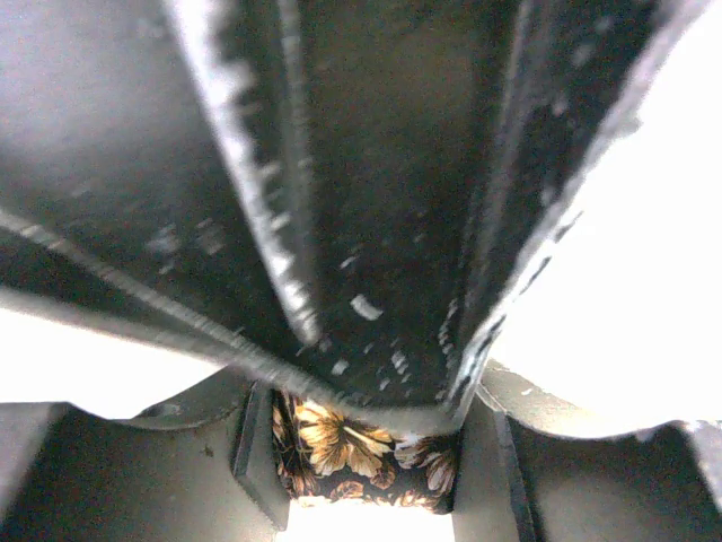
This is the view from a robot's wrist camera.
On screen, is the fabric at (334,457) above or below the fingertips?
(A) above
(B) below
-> B
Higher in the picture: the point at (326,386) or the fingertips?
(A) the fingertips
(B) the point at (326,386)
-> A
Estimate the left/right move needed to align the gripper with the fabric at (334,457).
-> left by 0.3 in
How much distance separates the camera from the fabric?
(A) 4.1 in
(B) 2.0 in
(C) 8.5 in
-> A
